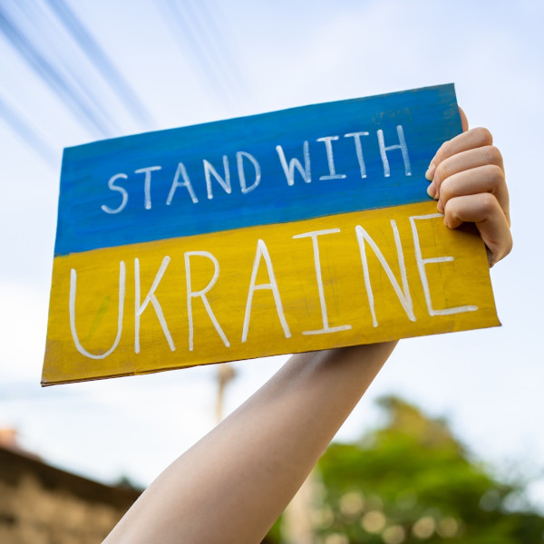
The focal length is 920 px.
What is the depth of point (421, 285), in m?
0.69
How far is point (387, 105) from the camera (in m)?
0.78
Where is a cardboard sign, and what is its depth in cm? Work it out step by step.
Location: (259, 241)
Opposite edges: (53, 277), (473, 234)
Size in the image = √((473 - 53)² + (277 - 234)²) = 422 px
Physical size ≈ 34.0 cm
Depth = focal length · physical size / size in the image = 920 · 34.0 / 422 = 74.1 cm
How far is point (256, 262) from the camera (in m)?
0.73
